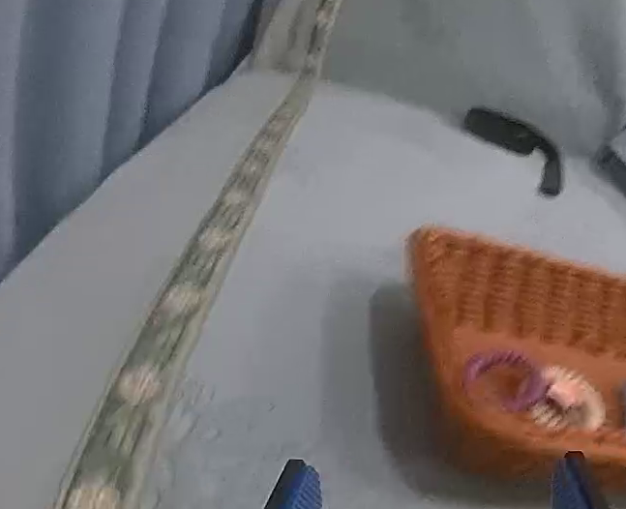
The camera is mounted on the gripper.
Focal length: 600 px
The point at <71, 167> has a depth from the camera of 0.59m.
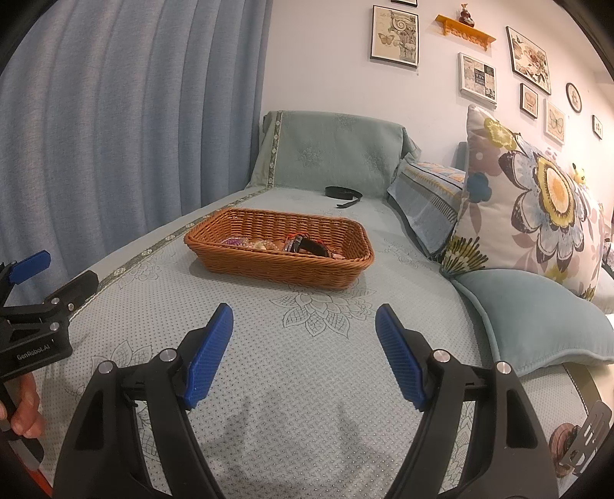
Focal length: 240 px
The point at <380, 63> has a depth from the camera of 1.05m.
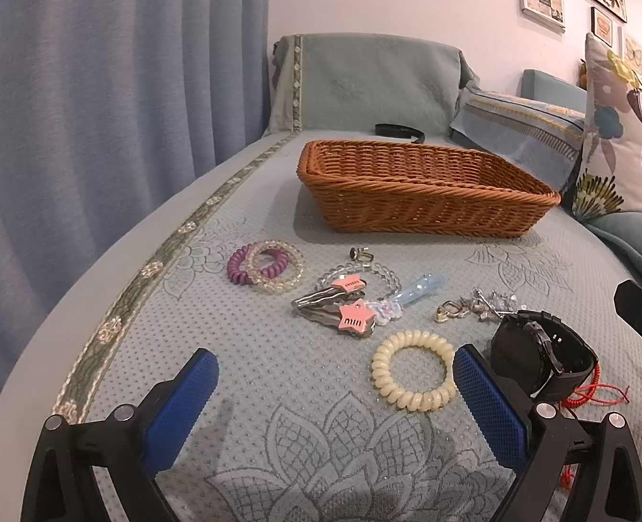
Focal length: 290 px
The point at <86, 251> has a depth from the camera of 0.35m.
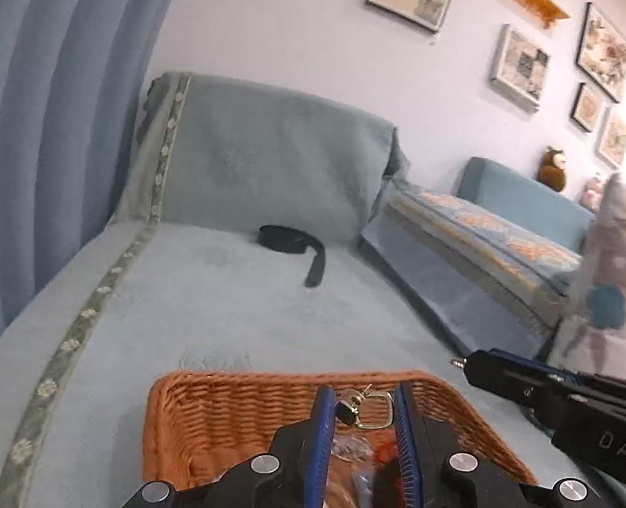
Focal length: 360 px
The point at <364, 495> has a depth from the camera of 0.23m.
